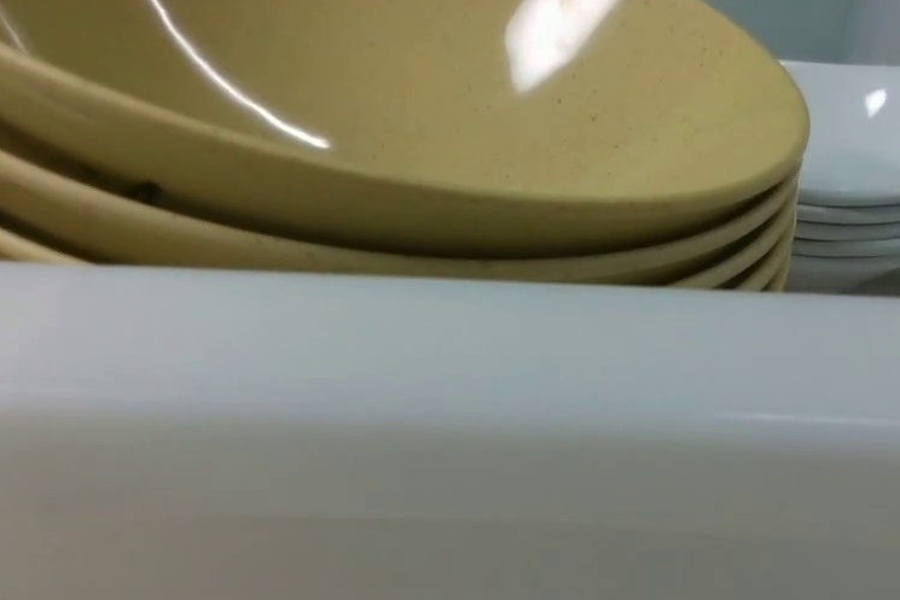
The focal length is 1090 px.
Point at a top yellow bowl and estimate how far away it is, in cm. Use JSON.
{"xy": [471, 123], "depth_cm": 33.1}
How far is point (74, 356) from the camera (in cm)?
13.8
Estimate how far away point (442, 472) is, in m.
0.139
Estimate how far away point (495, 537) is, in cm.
15.2
